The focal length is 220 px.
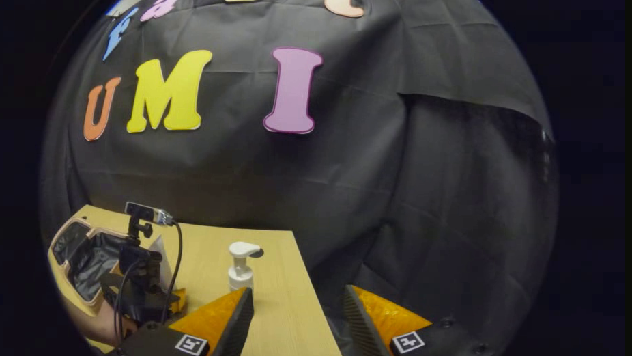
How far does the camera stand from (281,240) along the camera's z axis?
64.8cm

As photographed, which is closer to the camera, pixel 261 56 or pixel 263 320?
pixel 263 320

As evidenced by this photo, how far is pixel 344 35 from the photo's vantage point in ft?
2.132

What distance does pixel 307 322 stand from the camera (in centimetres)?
33.4

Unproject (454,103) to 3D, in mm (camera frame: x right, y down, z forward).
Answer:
(504, -312, 606)

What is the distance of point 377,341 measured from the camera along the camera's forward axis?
0.210 feet

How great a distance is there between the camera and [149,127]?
55.8 centimetres

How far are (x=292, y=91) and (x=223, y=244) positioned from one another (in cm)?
58.1

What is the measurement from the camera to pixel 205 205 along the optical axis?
2.161 feet

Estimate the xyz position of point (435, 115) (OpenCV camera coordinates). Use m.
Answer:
(0.453, -0.275, 0.687)

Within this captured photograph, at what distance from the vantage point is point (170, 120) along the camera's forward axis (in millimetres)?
570

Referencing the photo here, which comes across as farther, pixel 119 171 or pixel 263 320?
pixel 119 171

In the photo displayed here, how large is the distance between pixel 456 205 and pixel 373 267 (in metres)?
0.489

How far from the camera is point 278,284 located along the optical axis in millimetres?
445

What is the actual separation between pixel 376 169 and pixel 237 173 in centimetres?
49.4

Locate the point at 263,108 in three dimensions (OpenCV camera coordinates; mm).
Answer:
(-160, -246, 622)

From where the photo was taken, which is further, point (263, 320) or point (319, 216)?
point (319, 216)

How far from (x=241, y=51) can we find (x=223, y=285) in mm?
799

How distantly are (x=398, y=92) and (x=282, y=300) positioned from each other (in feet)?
3.018

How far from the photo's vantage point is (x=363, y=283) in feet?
2.873

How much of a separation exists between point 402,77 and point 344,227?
0.769m
